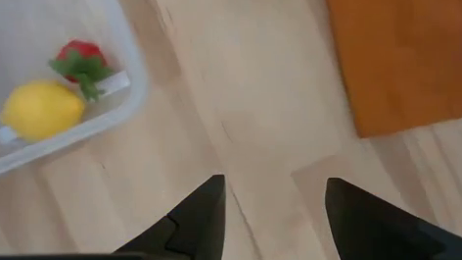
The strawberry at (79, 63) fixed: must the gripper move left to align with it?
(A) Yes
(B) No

A

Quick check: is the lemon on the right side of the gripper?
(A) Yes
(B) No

B

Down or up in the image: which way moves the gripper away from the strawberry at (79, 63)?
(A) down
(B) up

A

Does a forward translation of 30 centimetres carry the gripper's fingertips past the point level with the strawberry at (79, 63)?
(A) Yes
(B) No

A

